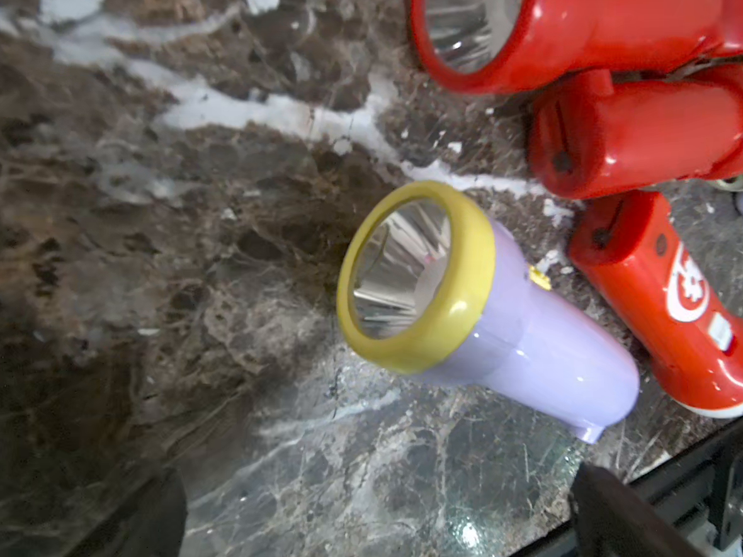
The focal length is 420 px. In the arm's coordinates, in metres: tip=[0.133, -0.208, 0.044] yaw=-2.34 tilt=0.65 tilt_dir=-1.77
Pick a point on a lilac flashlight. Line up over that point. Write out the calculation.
Lilac flashlight: pixel (497, 325)
Where the gripper would land: (311, 419)
Error right in the picture ≈ 0.026 m
Error up in the picture ≈ 0.035 m
Picture right, in the arm's axes = (cos(yaw), sin(yaw)) = (cos(-2.34), sin(-2.34)) = (-0.696, -0.718)
Picture up, in the arm's axes = (-sin(yaw), cos(yaw)) = (0.718, -0.696)
Move = error right · picture right + error up · picture up = 0.026 · (-0.696, -0.718) + 0.035 · (0.718, -0.696) = (0.007, -0.043) m
New position = tip + move = (0.133, -0.208) + (0.007, -0.043) = (0.140, -0.251) m
Distance to move = √(0.007² + (-0.043)²) = 0.044 m
Already lined up (within 0.02 m)? 0.044 ≥ 0.02, so no
